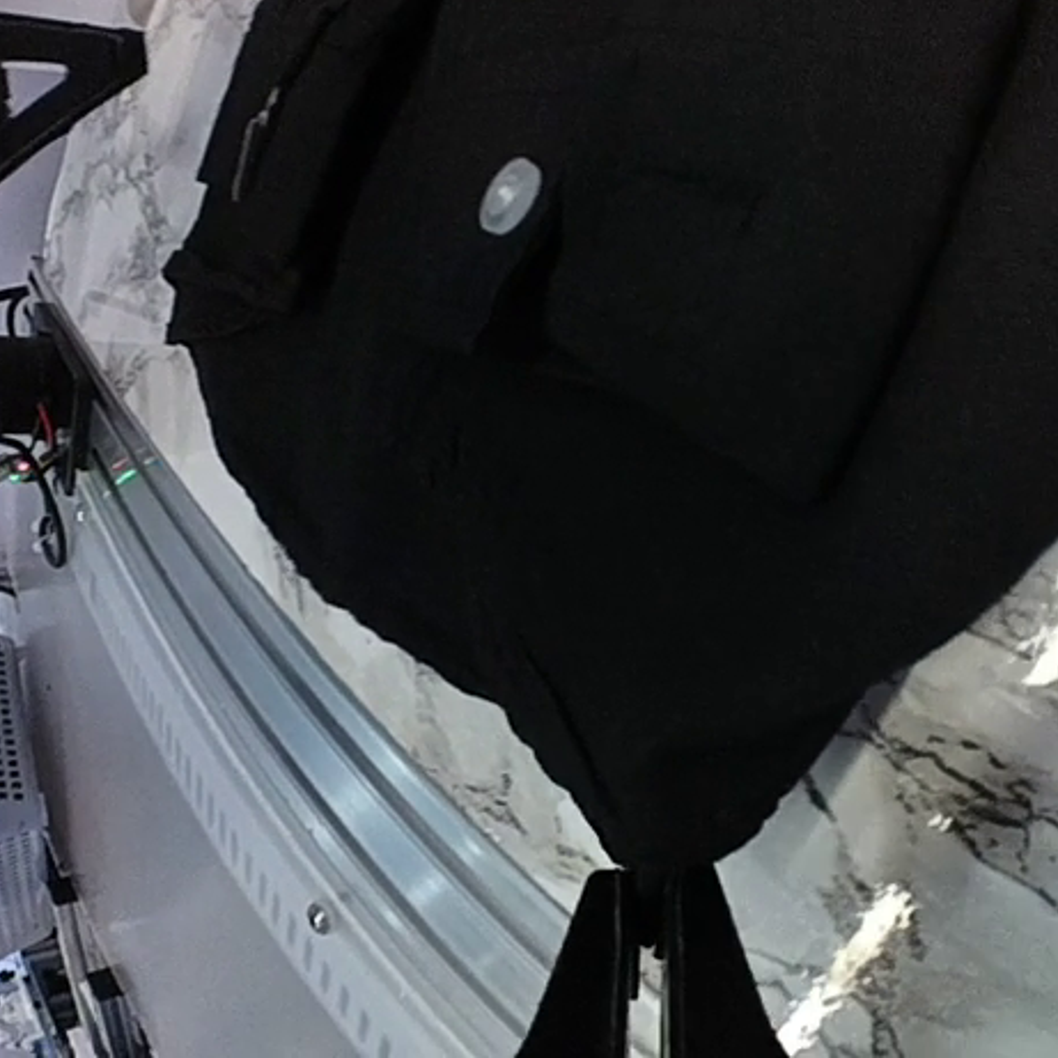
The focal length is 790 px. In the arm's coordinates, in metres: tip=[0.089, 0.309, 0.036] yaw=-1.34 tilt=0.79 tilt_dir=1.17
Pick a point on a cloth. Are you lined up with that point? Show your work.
Cloth: at (673, 455)
Spot straight below the gripper: (672, 873)
Error right in the image ~ -0.006 m
Error up in the image ~ 0.058 m
Image right, in the arm's axes = (cos(yaw), sin(yaw)) = (cos(-1.34), sin(-1.34)) = (0.229, -0.973)
Image up, in the arm's axes = (-sin(yaw), cos(yaw)) = (0.973, 0.229)
Move = error right * image right + error up * image up = -0.006 * (0.229, -0.973) + 0.058 * (0.973, 0.229) = (0.055, 0.019) m
New position = tip + move = (0.089, 0.309) + (0.055, 0.019) = (0.144, 0.328) m
Length of the move = sqrt(0.055**2 + 0.019**2) = 0.058 m
Lined up (within 0.02 m)? 0.058 >= 0.02, so no
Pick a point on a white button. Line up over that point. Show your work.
White button: at (515, 187)
Spot straight below the gripper: (672, 873)
Error right in the image ~ -0.029 m
Error up in the image ~ 0.101 m
Image right, in the arm's axes = (cos(yaw), sin(yaw)) = (cos(-1.34), sin(-1.34)) = (0.229, -0.973)
Image up, in the arm's axes = (-sin(yaw), cos(yaw)) = (0.973, 0.229)
Move = error right * image right + error up * image up = -0.029 * (0.229, -0.973) + 0.101 * (0.973, 0.229) = (0.092, 0.051) m
New position = tip + move = (0.089, 0.309) + (0.092, 0.051) = (0.181, 0.360) m
Length of the move = sqrt(0.092**2 + 0.051**2) = 0.105 m
Lined up before the move (within 0.02 m)? 0.105 >= 0.02, so no
